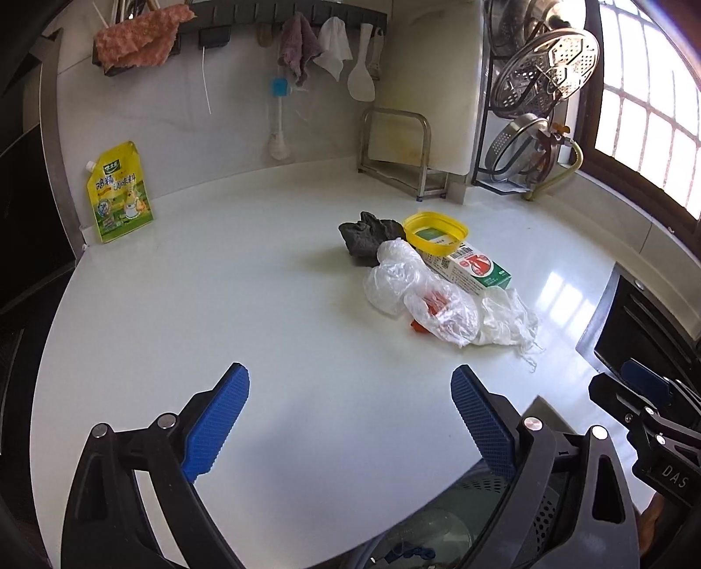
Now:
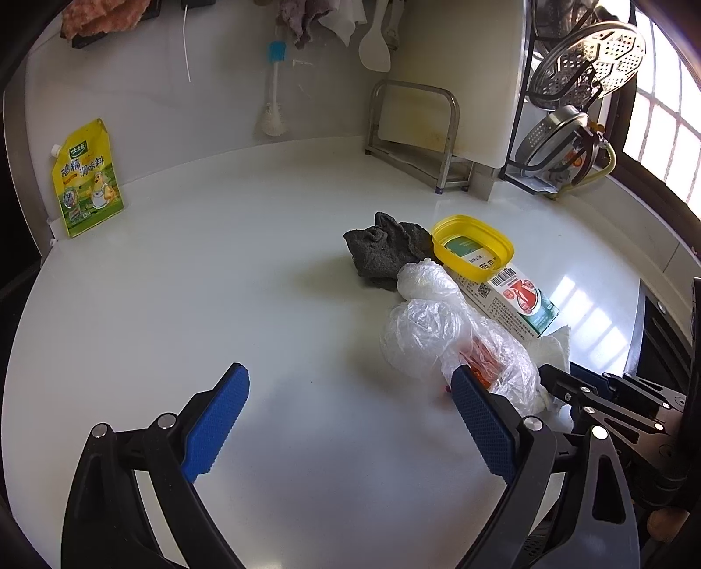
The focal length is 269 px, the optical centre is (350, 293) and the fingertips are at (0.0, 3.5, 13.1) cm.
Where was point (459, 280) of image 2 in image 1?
[426, 257]
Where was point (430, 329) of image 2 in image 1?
[397, 276]
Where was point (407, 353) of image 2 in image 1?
[381, 292]
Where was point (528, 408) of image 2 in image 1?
[473, 337]
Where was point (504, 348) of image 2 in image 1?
[451, 292]
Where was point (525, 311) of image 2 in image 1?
[478, 274]
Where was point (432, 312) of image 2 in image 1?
[399, 267]
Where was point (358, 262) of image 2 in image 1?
[349, 244]
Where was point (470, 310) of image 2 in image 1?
[430, 272]
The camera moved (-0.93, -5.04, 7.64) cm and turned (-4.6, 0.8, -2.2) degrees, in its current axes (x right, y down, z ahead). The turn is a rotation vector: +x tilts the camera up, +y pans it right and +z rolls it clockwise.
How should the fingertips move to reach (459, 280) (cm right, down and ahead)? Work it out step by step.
Match in image 1: (426, 257)
Lens distortion: small
Without the rotation = (426, 257) rotated by (4.6, -0.8, 2.2) degrees = (425, 238)
Parallax in y = 238 - 280 = -42 px
Pixels from centre = 238 - 293 = -55 px
Depth = (focal length * move down - pixels from centre * move ahead) / parallax = (269 * (-5.04) - (-55) * 7.64) / (-42) = (-1355.76 - (-420.2)) / (-42) = -935.56 / (-42) = 22.3 cm
Right of the camera ≈ 9.6 cm
Down from the camera ≈ -1.1 cm
From the fingertips = (right, down, depth) - fingertips = (9.6, -1.1, 22.3) - (0.0, 3.5, 13.1) = (9.6, -4.6, 9.2) cm
If I closed now, would that point be between the fingertips? no
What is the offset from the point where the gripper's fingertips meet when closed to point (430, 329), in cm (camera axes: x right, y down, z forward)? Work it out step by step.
Match in image 1: (397, 276)
Lens distortion: small
Without the rotation = (397, 276) rotated by (4.6, -0.8, 2.2) degrees = (395, 256)
Parallax in y = 256 - 329 = -73 px
Pixels from centre = 256 - 293 = -37 px
Depth = (focal length * move down - pixels from centre * move ahead) / parallax = (269 * (-5.04) - (-37) * 7.64) / (-73) = (-1355.76 - (-282.68)) / (-73) = -1073.08 / (-73) = 14.7 cm
Right of the camera ≈ 4.6 cm
Down from the camera ≈ 2.1 cm
From the fingertips = (right, down, depth) - fingertips = (4.6, 2.1, 14.7) - (0.0, 3.5, 13.1) = (4.6, -1.4, 1.6) cm
If I closed now, would that point be between the fingertips? no
